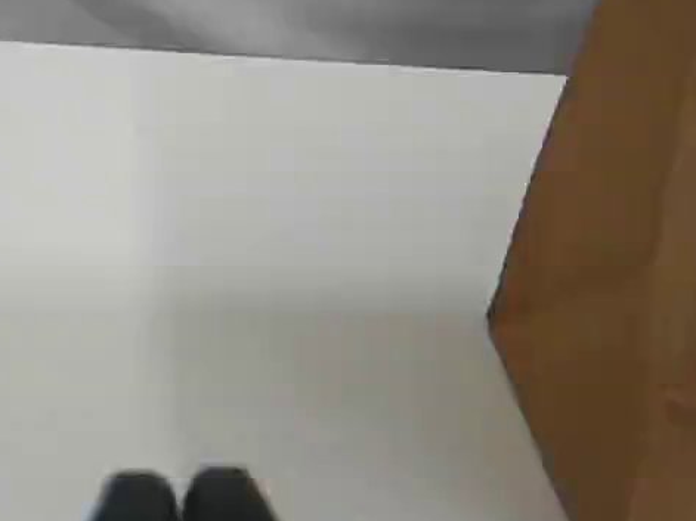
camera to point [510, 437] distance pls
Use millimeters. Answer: 322 mm
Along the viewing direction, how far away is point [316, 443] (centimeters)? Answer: 30.7 cm
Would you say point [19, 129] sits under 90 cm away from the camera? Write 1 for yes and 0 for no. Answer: 1
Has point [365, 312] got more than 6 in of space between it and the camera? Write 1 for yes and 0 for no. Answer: 1
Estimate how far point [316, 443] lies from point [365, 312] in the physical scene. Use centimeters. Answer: 6.0 cm
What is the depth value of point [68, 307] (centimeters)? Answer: 33.6 cm
